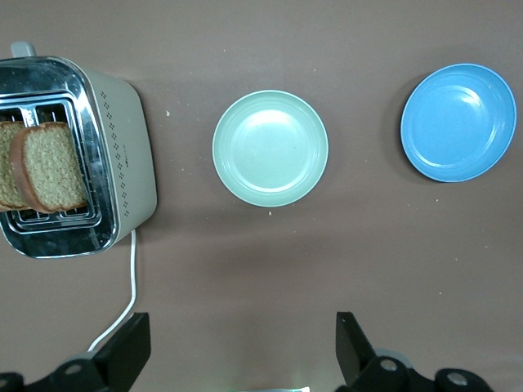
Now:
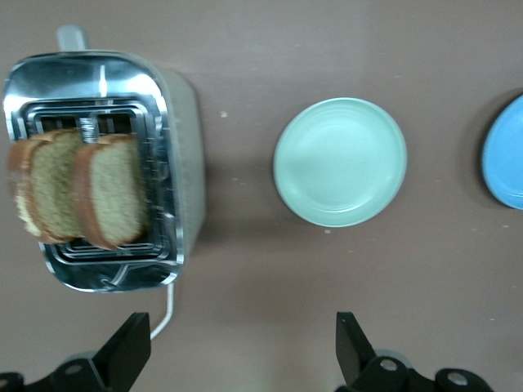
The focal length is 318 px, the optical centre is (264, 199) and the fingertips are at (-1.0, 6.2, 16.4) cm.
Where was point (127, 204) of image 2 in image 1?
[65, 178]
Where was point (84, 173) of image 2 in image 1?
[20, 147]
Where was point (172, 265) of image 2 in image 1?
[107, 230]
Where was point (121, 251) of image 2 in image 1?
[64, 220]
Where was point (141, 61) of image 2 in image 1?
[69, 62]
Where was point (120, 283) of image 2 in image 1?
[65, 248]
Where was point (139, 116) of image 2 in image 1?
[70, 106]
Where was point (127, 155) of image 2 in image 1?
[64, 139]
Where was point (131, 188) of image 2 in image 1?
[68, 165]
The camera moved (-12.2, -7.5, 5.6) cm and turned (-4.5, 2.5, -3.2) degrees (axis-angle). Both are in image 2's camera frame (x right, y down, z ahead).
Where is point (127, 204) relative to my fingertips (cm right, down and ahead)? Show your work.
In image 1: (65, 178)
Lens distortion: small
Without the rotation = (65, 178) rotated by (4.5, -2.5, 3.2) degrees = (45, 140)
Shift in x = 45 - 127 = -82 px
Pixels from centre = 45 - 264 = -219 px
Depth = (focal length · move right - pixels from centre · move ahead) / shift = (318 · (-12.2) - (-219) · 5.6) / (-82) = (-3879.6 - (-1226.4)) / (-82) = -2653.2 / (-82) = 32.4 cm
Right of the camera = (x - centre x) · depth / focal length = (127 - 264) · 32.4 / 318 = -14.0 cm
Down from the camera = (y - centre y) · depth / focal length = (204 - 199) · 32.4 / 318 = 0.5 cm
Offset = (right, down, depth) - fingertips = (-14.0, 0.5, 32.4) - (-1.0, 6.2, 16.4) = (-13.0, -5.7, 16.0) cm
If I closed now, would that point be between the fingertips? no
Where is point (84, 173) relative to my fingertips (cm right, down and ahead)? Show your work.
In image 1: (20, 147)
Lens distortion: small
Without the rotation = (20, 147) rotated by (4.5, -2.5, 3.2) degrees = (-3, 104)
Shift in x = -3 - 84 = -87 px
Pixels from centre = -3 - 264 = -267 px
Depth = (focal length · move right - pixels from centre · move ahead) / shift = (318 · (-12.2) - (-267) · 5.6) / (-87) = (-3879.6 - (-1495.2)) / (-87) = -2384.4 / (-87) = 27.4 cm
Right of the camera = (x - centre x) · depth / focal length = (84 - 264) · 27.4 / 318 = -15.5 cm
Down from the camera = (y - centre y) · depth / focal length = (173 - 199) · 27.4 / 318 = -2.2 cm
Offset = (right, down, depth) - fingertips = (-15.5, -2.2, 27.4) - (-1.0, 6.2, 16.4) = (-14.5, -8.4, 11.0) cm
If I closed now, would that point be between the fingertips? no
